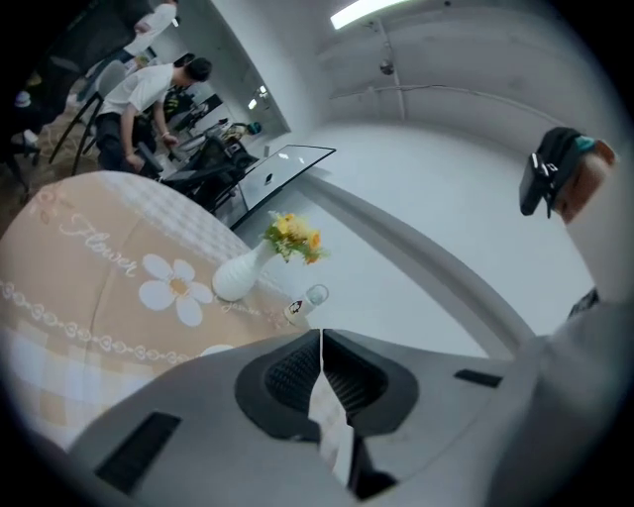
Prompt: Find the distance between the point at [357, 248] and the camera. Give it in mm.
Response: around 912 millimetres

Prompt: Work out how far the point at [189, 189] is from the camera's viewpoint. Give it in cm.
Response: around 109.9 centimetres

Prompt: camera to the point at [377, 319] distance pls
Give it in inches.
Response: around 25.7 inches

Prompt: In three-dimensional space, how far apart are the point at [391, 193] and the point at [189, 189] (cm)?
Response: around 171.5 centimetres

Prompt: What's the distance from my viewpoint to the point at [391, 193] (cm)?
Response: around 84.7 centimetres

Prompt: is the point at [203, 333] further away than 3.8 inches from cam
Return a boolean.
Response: true

